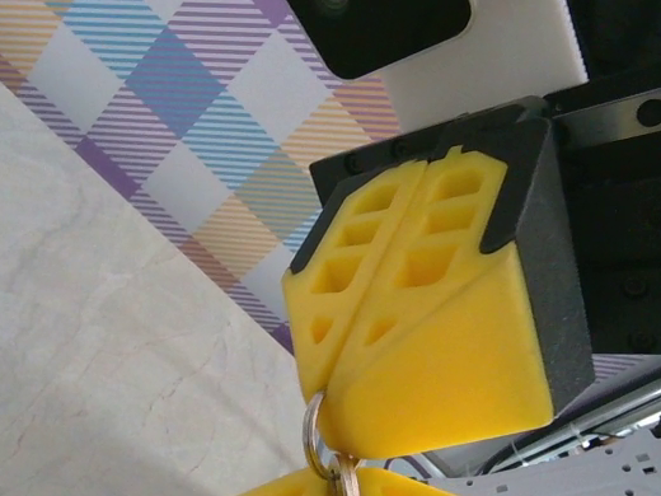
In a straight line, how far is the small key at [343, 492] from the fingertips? Roughly 0.7 in
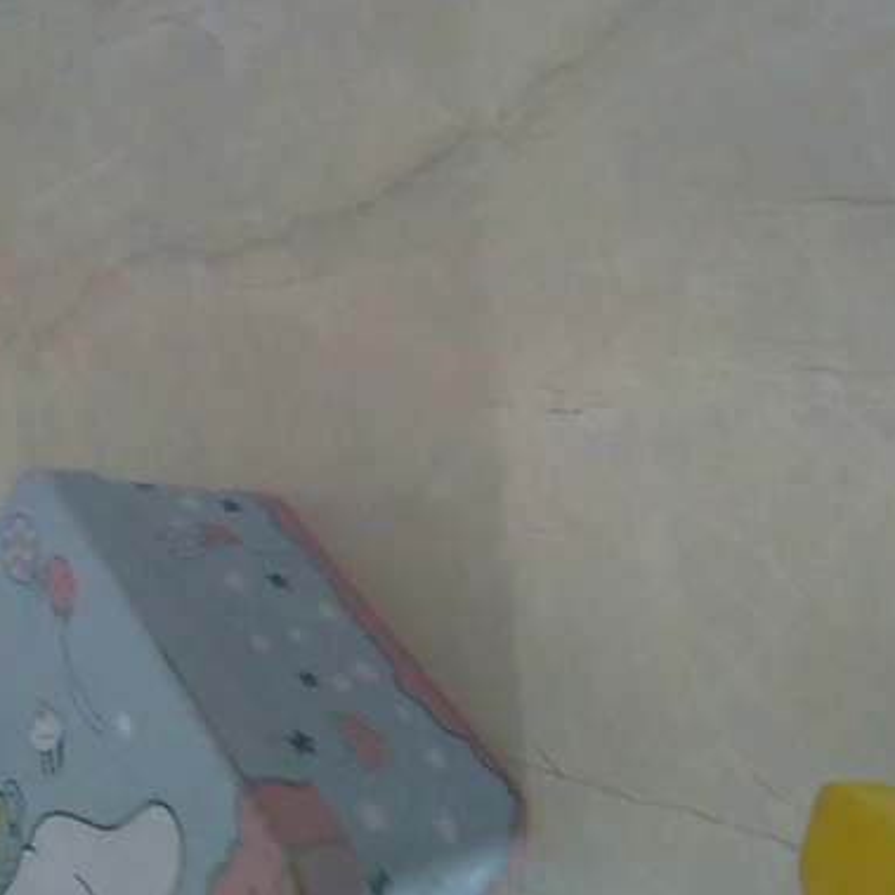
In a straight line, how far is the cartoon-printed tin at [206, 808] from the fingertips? Roughly 3.4 in
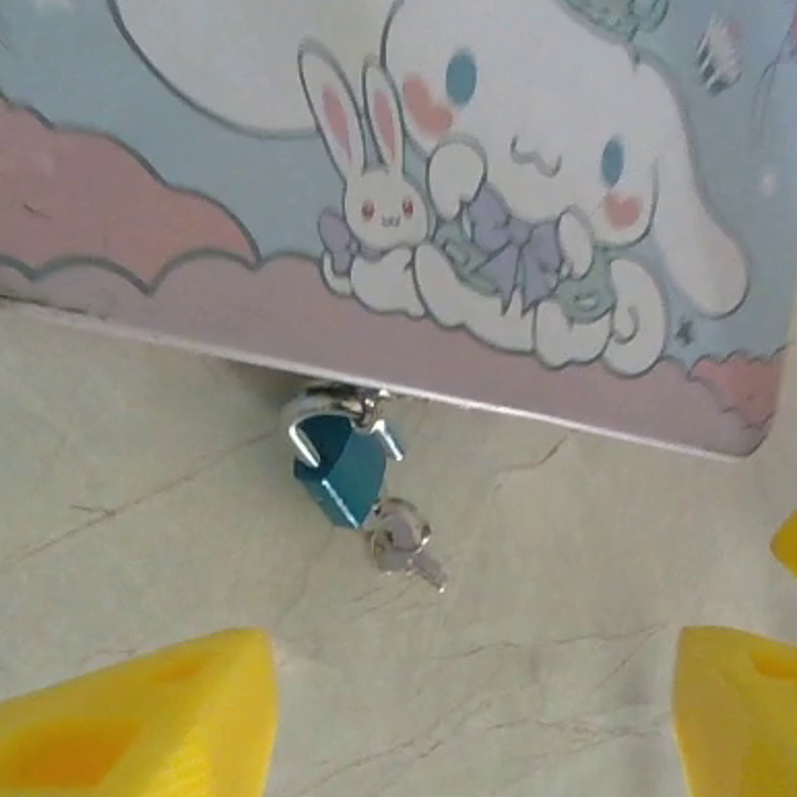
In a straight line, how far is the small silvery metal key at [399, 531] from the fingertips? Roughly 4.5 in
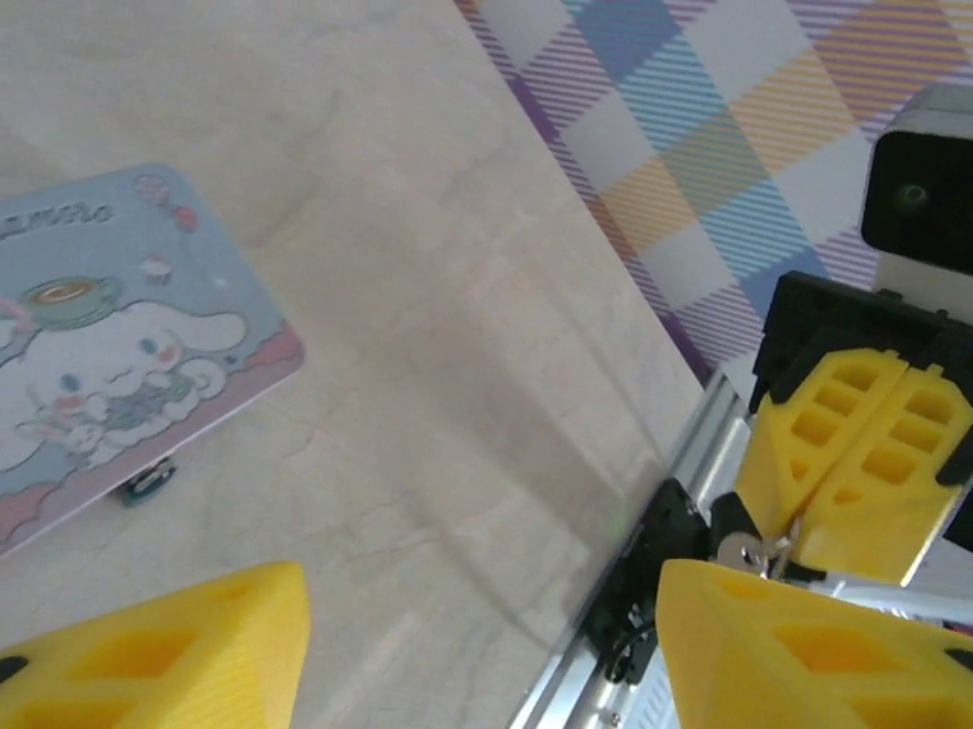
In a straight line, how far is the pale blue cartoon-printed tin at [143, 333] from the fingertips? Roughly 9.5 in
